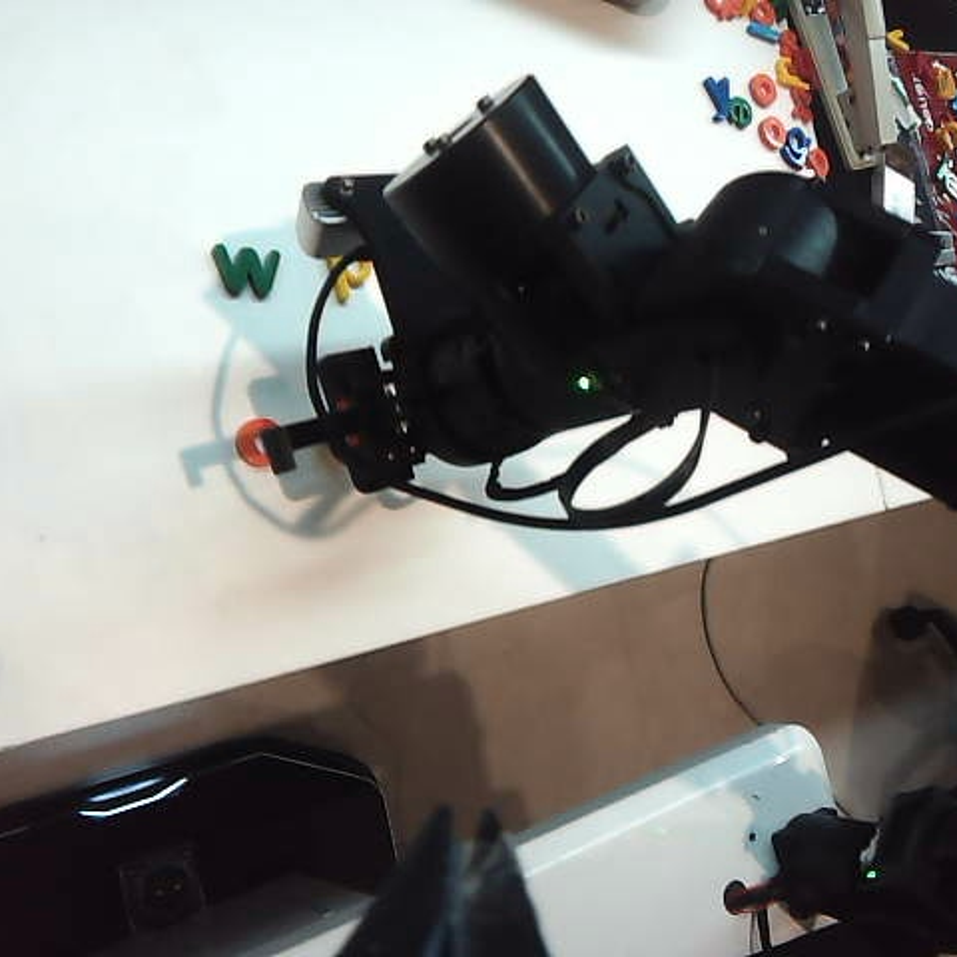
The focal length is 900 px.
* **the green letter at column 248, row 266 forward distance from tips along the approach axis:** 38 cm.
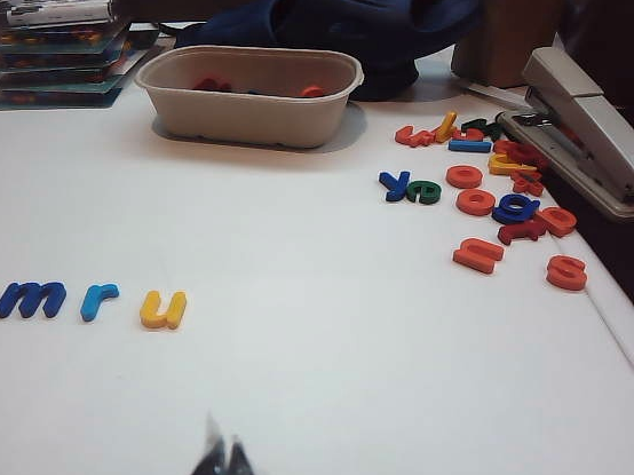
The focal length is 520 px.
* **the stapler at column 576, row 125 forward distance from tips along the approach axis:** 30 cm.
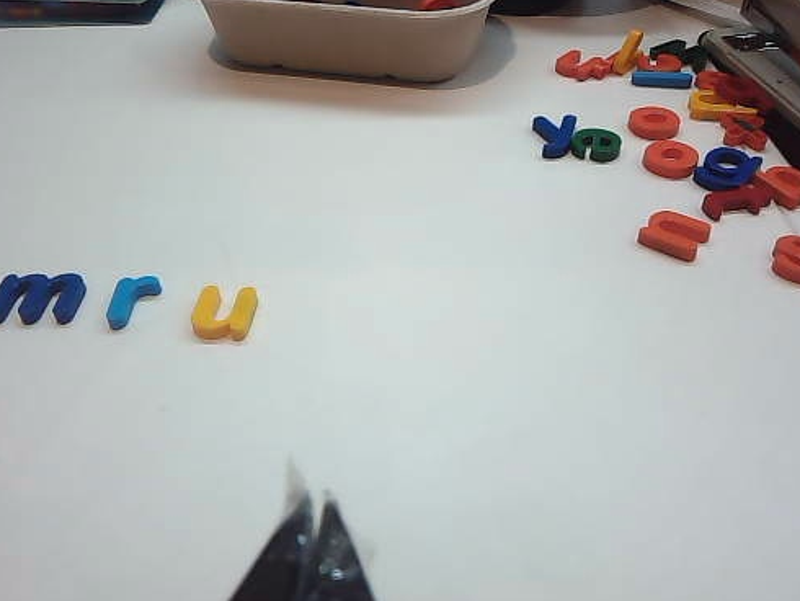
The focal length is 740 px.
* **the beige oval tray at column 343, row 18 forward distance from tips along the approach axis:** 34 cm.
